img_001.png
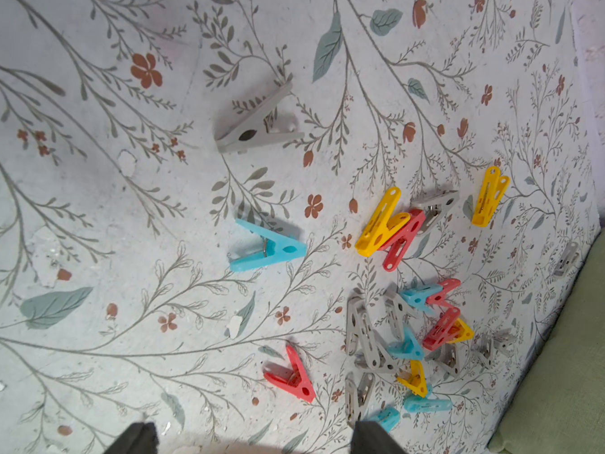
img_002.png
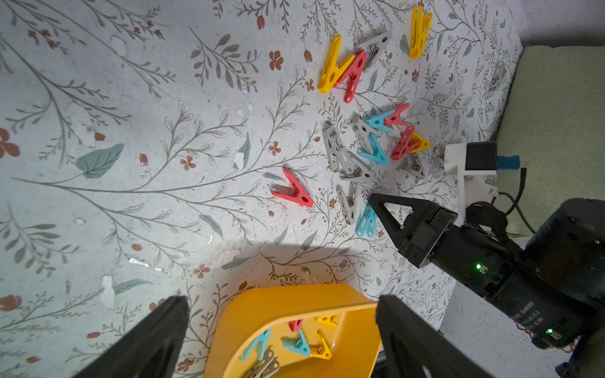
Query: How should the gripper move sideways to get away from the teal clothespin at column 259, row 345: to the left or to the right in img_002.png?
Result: right
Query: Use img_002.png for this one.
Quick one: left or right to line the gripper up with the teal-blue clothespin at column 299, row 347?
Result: right
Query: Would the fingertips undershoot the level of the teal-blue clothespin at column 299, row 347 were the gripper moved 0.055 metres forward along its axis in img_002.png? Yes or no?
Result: yes
